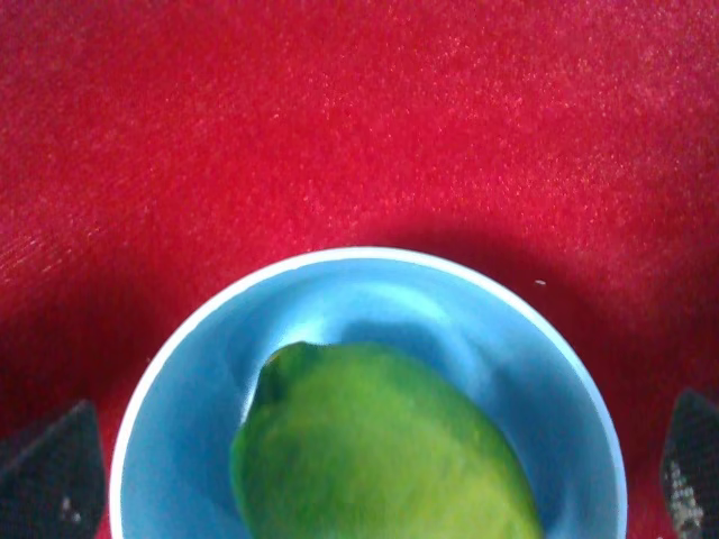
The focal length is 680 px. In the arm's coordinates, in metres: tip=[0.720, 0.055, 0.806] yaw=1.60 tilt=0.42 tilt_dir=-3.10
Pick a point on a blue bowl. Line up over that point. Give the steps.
Blue bowl: pixel (425, 305)
Spot straight below the gripper: (381, 416)
Error right in the image ≈ 0.014 m
Error up in the image ≈ 0.022 m
Image right, in the arm's axes = (cos(yaw), sin(yaw)) = (cos(1.60), sin(1.60)) = (-0.029, 1.000)
Image up, in the arm's axes = (-sin(yaw), cos(yaw)) = (-1.000, -0.029)
Move = error right × image right + error up × image up = 0.014 × (-0.029, 1.000) + 0.022 × (-1.000, -0.029) = (-0.022, 0.013) m
Goal = tip + move = (0.720, 0.055) + (-0.022, 0.013) = (0.698, 0.068) m
Distance to move = √((-0.022)² + 0.013²) = 0.026 m
Lined up before the move (within 0.02 m)? 0.026 ≥ 0.02, so no
